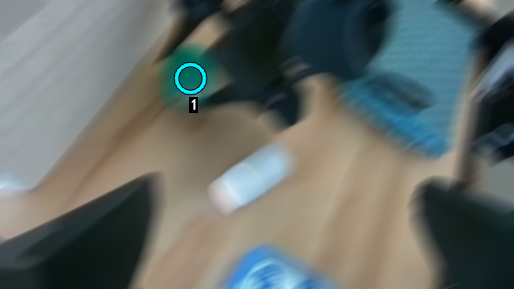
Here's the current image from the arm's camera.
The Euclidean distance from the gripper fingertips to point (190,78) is 280 millimetres.
